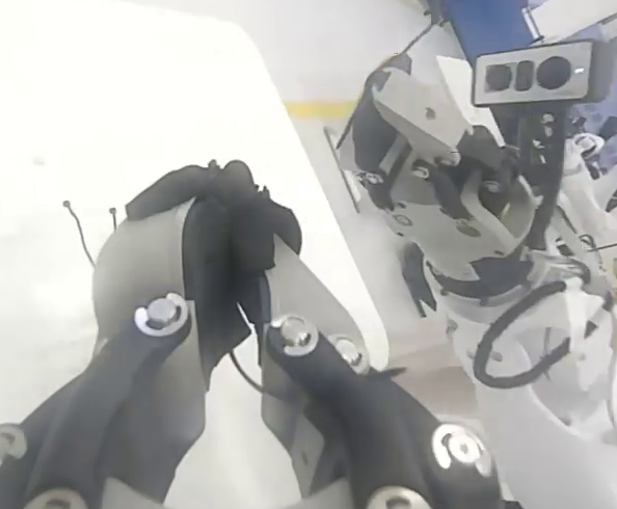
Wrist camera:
Q1. Depth-wise, the spot at (36, 17) or the spot at (274, 491): which comes first? Answer in a sentence.
A1. Weighing the spot at (36, 17) against the spot at (274, 491) for camera distance, the nearer is the spot at (36, 17).

Q2. Depth-wise, the spot at (256, 453) or the spot at (591, 50): which comes first? Answer in a sentence.
A2. Weighing the spot at (256, 453) against the spot at (591, 50) for camera distance, the nearer is the spot at (591, 50).

Q3. Depth-wise, the spot at (154, 113) or the spot at (522, 221): which comes first? Answer in a sentence.
A3. Weighing the spot at (154, 113) against the spot at (522, 221) for camera distance, the nearer is the spot at (522, 221).

Q4. what is distance of the spot at (99, 55) to the camera
Answer in a sentence.
A4. The spot at (99, 55) is at a depth of 0.450 metres.

